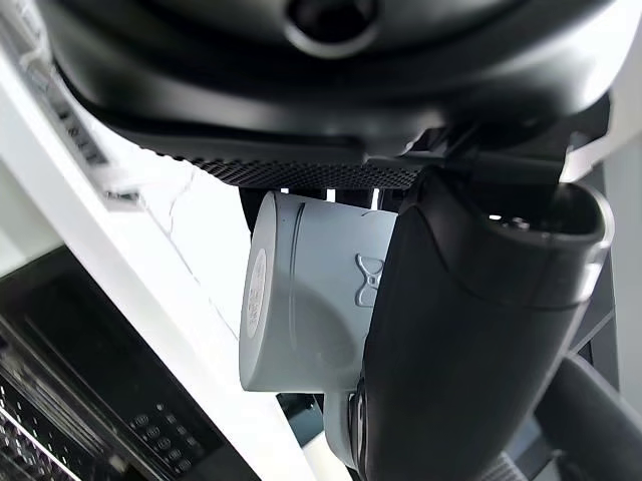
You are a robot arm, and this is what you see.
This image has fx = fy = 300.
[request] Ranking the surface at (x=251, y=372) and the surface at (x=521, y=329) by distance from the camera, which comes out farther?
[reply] surface at (x=251, y=372)
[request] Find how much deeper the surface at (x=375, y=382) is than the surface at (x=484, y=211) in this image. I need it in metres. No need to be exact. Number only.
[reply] 0.02
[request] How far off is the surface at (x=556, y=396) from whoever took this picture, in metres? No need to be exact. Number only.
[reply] 0.08
